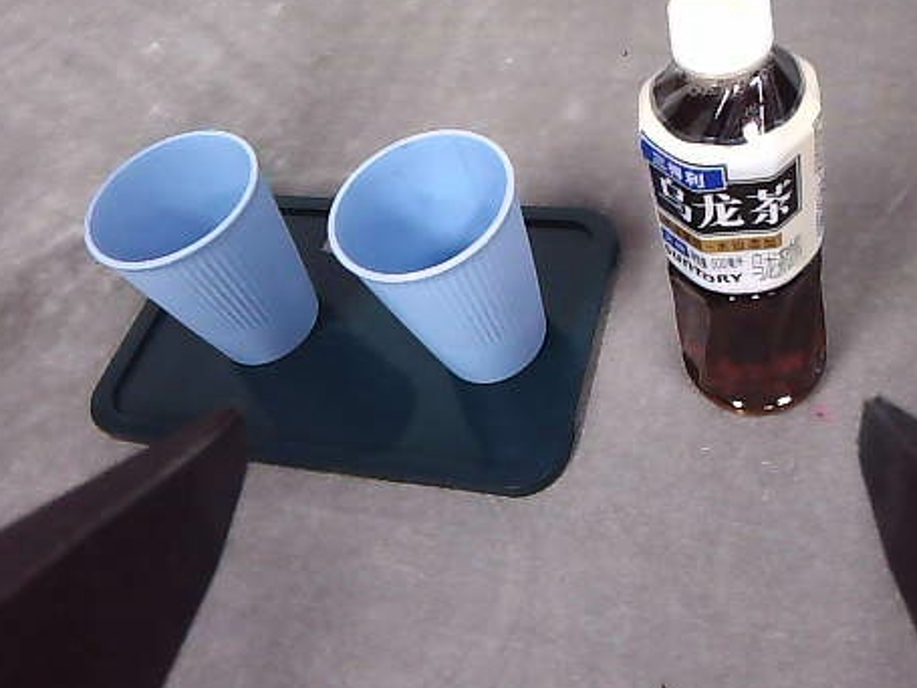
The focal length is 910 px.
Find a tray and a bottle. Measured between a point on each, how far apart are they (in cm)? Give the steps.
Tray: pixel (359, 402), depth ≈ 44.7 cm
Bottle: pixel (730, 113), depth ≈ 27.6 cm
Gap across the image ≈ 19.3 cm
Depth gap = 44.7 − 27.6 = 17.1 cm
Straight-line distance = √(gap across the image² + depth gap²) = √(19.3² + 17.1²) = 25.8 cm
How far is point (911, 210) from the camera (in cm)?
45.0
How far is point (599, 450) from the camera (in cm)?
40.7
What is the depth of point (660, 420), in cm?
41.0
